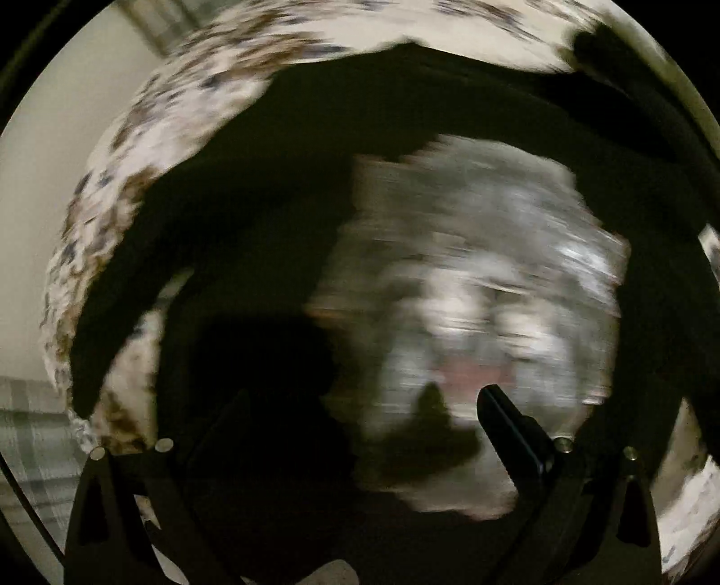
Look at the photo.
(1) Which is more close to camera, the spot at pixel (323, 76) or the black shirt at (315, 180)?
Solution: the black shirt at (315, 180)
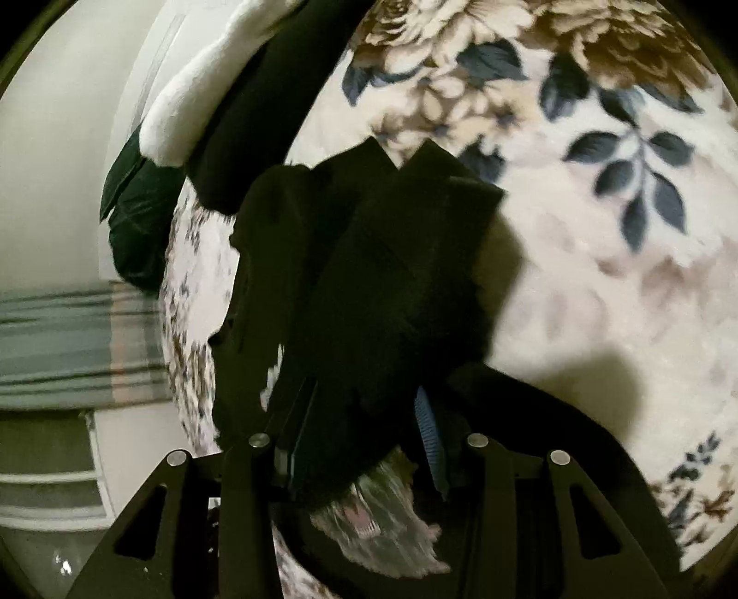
(2) Which is more close to camera, the dark green pillow at (138, 217) or the white cloth at (193, 102)?
Solution: the white cloth
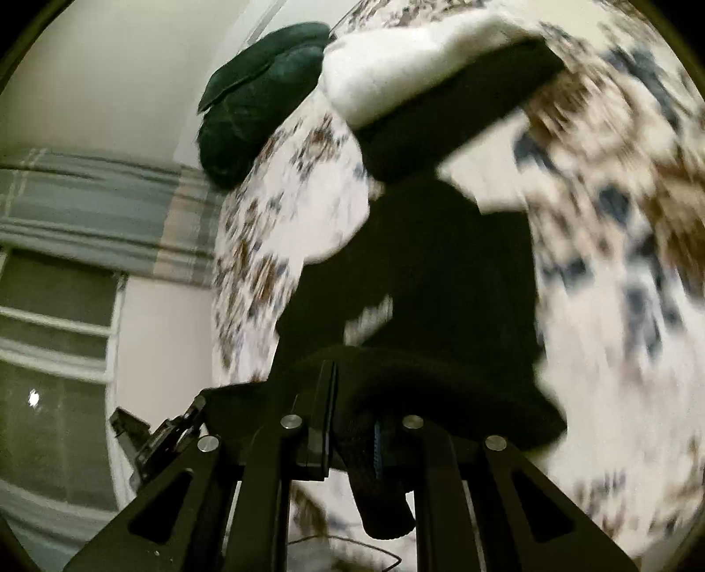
(3) Which is more close to camera, the spot at pixel (287, 159) or the spot at pixel (166, 377)?
Solution: the spot at pixel (287, 159)
